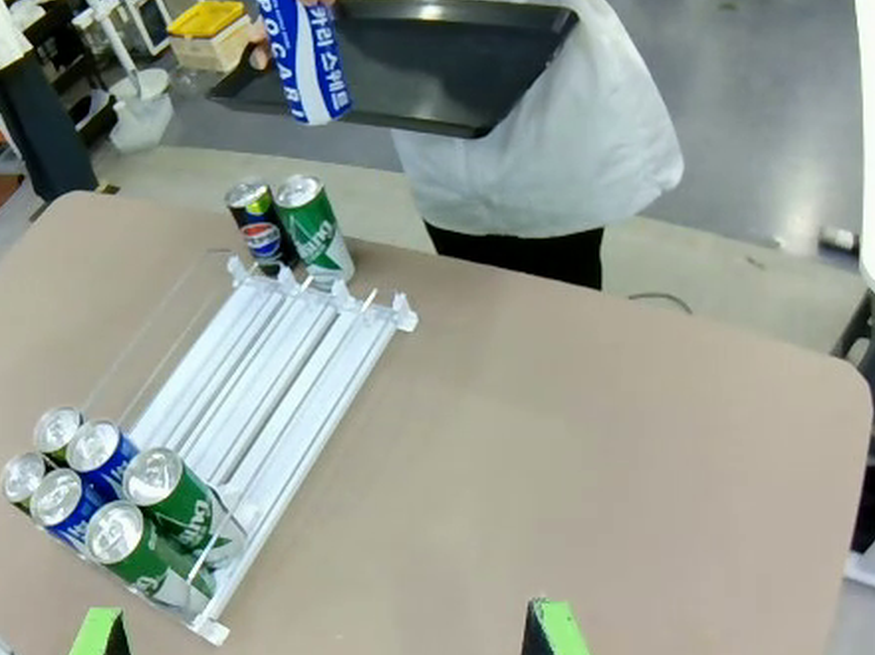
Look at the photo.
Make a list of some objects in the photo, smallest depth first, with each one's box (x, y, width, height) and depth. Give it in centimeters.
green soda can: [83, 500, 131, 111], 51.8 cm
green soda can: [123, 449, 123, 117], 55.1 cm
green soda can: [274, 175, 81, 113], 70.5 cm
black soda can: [224, 181, 74, 95], 75.6 cm
white can rack: [83, 252, 336, 393], 76.1 cm
white bucket: [111, 69, 64, 84], 289.9 cm
yellow box: [169, 2, 81, 71], 299.1 cm

